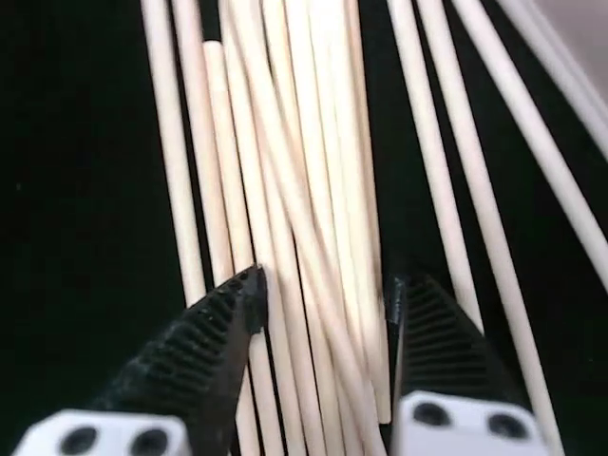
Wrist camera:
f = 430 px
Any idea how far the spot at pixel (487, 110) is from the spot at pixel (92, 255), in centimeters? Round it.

Roughly 12 centimeters in a straight line.

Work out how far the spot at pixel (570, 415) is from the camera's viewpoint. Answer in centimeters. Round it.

It's about 13 centimeters away.

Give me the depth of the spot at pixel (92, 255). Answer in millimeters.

That's 124 millimeters.

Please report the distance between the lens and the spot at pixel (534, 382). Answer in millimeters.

It's 129 millimeters away.

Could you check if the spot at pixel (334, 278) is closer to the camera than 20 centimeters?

Yes

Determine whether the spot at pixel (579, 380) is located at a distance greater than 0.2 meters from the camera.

No

